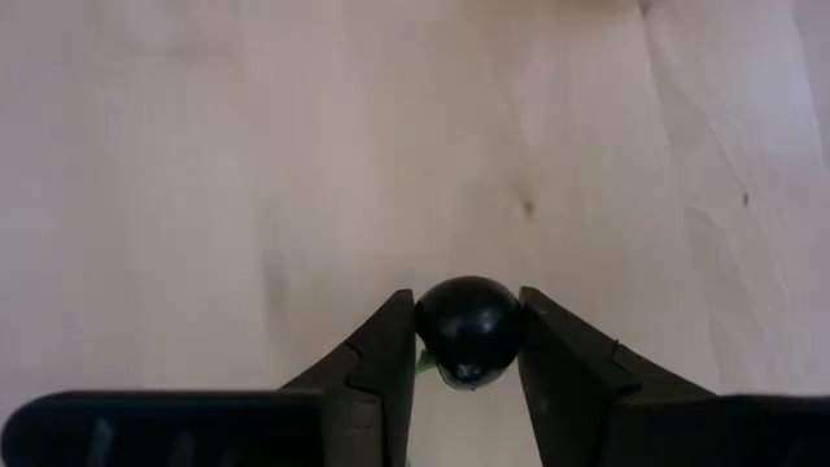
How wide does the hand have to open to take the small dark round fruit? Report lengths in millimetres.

I'd estimate 22 mm.

